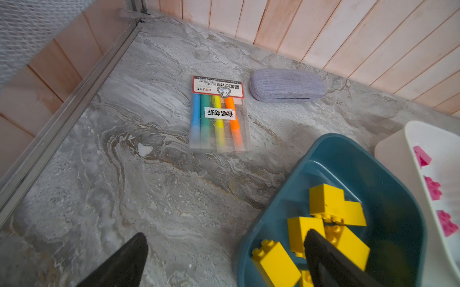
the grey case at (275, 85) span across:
6.0 centimeters
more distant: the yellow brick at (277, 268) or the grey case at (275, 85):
the grey case
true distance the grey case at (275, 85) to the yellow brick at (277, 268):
25.9 centimeters
